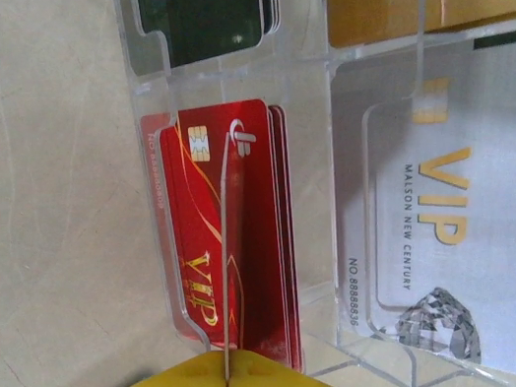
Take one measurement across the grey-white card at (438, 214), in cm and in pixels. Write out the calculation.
Real size ~ 8.8 cm
Endpoints: (438, 47), (438, 353)
Size in pixels = 353 - 47 = 306 px
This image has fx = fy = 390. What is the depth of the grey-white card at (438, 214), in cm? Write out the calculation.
Distance = focal length * real size / size in pixels = 390 * 8.8 / 306 = 11.2 cm
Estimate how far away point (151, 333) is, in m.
0.161
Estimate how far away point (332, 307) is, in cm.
19.8
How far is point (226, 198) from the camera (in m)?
0.108
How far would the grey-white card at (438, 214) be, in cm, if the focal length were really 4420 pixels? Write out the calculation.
Distance = focal length * real size / size in pixels = 4420 * 8.8 / 306 = 127.1 cm
